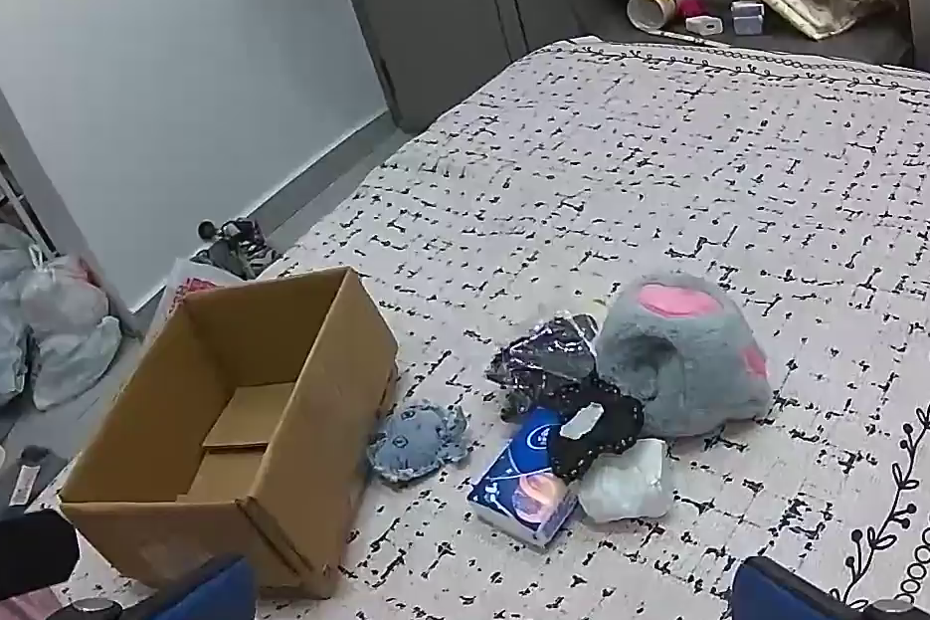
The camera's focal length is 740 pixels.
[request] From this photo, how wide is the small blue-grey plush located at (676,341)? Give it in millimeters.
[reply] 84 millimeters
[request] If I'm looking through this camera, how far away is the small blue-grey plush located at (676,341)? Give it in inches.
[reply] 14.6 inches
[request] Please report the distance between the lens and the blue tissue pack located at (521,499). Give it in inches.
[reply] 15.2 inches
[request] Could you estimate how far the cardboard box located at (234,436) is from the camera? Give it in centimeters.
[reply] 52.9 centimeters
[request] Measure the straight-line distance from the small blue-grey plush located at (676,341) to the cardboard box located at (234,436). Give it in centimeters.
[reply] 33.3 centimeters
